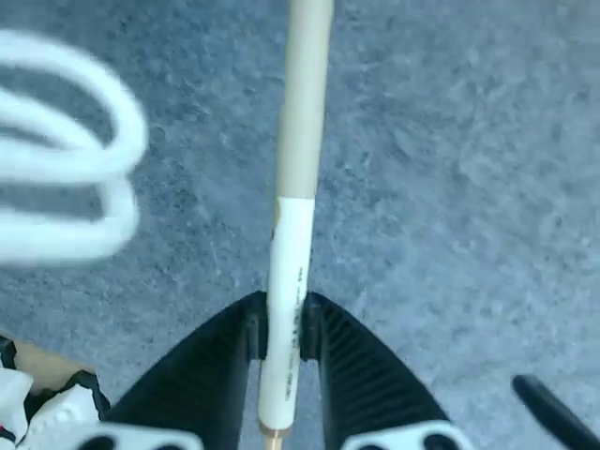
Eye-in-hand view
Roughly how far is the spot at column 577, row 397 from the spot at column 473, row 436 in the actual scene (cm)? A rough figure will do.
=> Around 6 cm.
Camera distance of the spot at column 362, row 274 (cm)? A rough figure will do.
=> Around 22 cm.
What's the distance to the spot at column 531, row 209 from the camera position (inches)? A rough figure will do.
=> Around 8 in.
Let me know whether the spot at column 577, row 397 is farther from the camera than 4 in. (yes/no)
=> Yes.
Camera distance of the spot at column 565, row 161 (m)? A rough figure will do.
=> Around 0.20 m.
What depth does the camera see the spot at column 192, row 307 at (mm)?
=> Around 230 mm.
